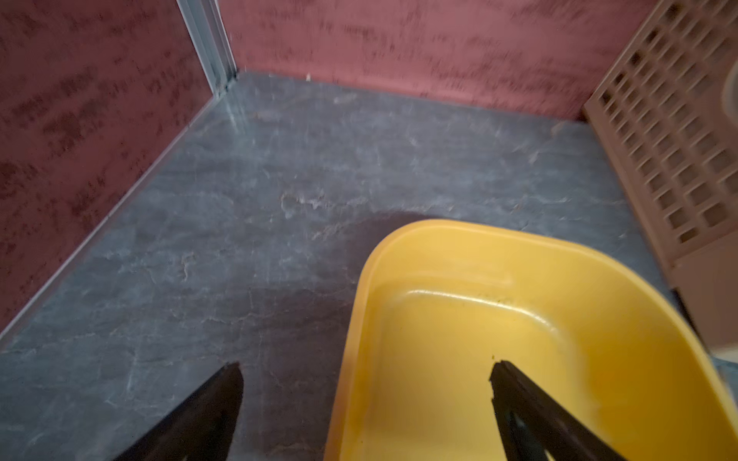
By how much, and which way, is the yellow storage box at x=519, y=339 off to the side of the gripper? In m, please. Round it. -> right by 0.11 m
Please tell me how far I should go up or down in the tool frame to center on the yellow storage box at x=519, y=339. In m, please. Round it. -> down by 0.06 m
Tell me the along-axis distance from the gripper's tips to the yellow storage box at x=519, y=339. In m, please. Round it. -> 0.07 m
